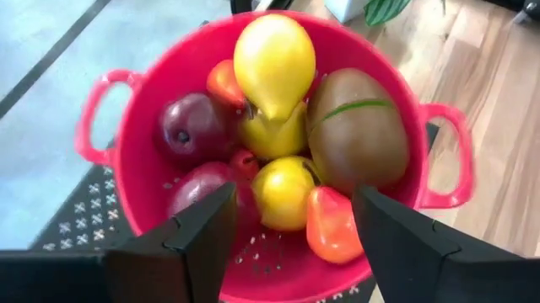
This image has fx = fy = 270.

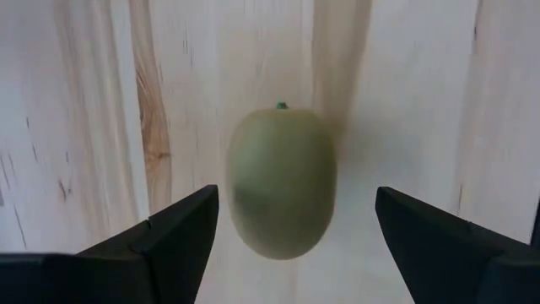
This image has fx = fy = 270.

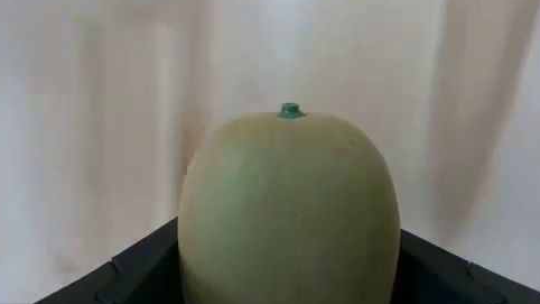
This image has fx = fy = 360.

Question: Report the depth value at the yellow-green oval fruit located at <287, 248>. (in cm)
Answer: 7.3

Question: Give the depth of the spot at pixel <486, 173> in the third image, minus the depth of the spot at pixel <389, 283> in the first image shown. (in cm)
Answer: 6.5

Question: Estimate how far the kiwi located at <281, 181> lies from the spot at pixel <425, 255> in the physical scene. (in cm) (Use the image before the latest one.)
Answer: 5.9

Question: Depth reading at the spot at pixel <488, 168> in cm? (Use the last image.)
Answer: 14.4

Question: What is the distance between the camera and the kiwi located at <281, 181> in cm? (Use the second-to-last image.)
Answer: 11.6

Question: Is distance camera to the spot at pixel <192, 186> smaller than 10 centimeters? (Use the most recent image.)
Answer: yes

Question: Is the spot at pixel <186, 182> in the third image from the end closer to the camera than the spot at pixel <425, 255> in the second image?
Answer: no

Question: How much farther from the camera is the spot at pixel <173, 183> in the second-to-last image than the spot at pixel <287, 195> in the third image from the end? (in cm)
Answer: 3.0

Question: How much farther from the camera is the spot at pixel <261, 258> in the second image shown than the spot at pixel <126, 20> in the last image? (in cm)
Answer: 3.7

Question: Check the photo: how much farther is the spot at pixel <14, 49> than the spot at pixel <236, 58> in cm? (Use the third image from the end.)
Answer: 127.5

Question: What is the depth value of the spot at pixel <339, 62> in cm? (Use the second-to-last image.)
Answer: 15.1

